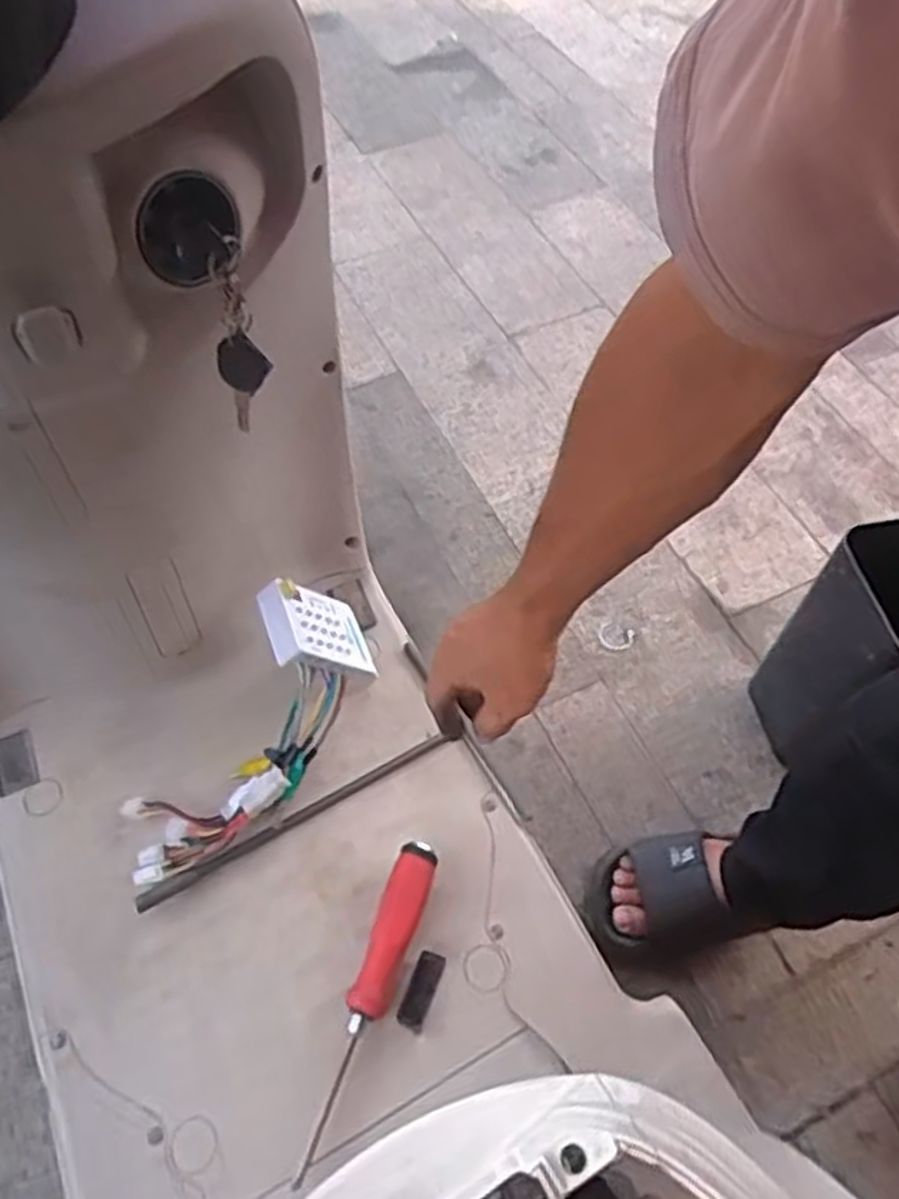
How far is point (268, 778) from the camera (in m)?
0.66
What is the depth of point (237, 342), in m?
0.48
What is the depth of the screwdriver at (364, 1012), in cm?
60.5
